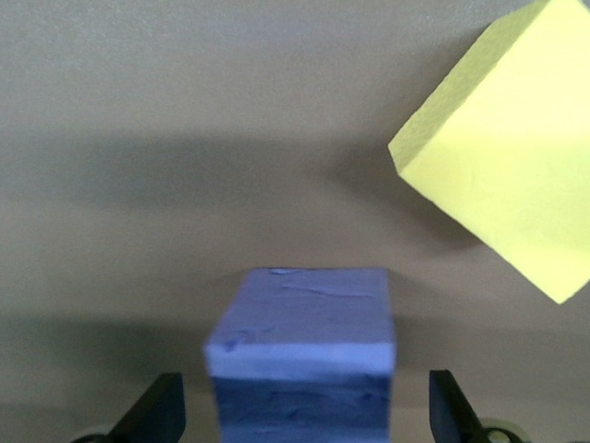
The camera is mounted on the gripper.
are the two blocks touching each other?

no, there's a gap between them.

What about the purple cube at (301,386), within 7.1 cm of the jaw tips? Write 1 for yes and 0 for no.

1

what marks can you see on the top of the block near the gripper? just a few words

small creases and dents

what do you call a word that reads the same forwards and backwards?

it's called a palindrome.

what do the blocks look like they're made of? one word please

foam

